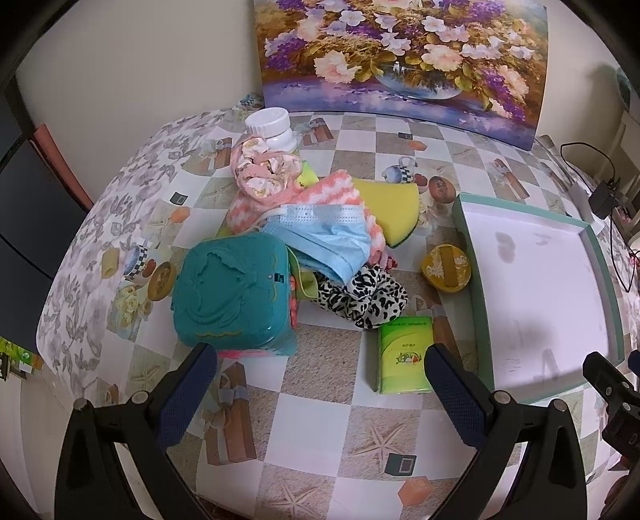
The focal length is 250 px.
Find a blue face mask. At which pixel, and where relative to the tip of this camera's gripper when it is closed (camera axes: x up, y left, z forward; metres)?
(324, 240), offset (0.061, -0.004, 0.058)

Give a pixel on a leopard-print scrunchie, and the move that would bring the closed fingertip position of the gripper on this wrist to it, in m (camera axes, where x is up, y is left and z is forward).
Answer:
(364, 298), offset (0.016, -0.036, 0.062)

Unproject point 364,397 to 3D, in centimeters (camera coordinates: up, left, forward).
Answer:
(-10.2, -3.8, 18.6)

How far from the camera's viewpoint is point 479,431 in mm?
55

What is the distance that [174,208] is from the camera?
0.305m

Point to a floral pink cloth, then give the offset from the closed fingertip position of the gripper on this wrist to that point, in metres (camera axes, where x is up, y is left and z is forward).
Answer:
(264,168), offset (0.142, 0.055, 0.096)

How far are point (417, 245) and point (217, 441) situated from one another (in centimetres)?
28.0

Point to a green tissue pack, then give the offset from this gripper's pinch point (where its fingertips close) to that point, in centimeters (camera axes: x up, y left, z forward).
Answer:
(404, 354), offset (-2.8, -6.7, 4.7)

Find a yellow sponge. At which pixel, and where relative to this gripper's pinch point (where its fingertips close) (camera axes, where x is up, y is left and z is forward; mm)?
(390, 208), offset (96, -66, 84)

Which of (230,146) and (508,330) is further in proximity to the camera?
(230,146)

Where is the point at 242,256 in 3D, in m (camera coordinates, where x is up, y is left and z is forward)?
(0.012, 0.050, 0.156)

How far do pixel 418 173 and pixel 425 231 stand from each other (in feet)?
0.346

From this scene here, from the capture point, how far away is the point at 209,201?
0.312 metres

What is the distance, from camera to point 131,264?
0.846ft

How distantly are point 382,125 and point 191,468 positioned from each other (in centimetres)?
55.0

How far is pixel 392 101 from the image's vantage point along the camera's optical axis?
36.9cm

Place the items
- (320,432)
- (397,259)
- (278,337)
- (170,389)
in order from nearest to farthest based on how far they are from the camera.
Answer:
(170,389)
(278,337)
(320,432)
(397,259)

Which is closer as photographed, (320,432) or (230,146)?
(320,432)

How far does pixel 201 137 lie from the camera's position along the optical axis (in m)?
0.425

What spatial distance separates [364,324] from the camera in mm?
201

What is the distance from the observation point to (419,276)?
234 millimetres

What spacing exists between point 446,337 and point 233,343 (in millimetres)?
183

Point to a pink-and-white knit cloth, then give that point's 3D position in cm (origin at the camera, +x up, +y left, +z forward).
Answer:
[339,192], at (7.2, -1.7, 20.4)
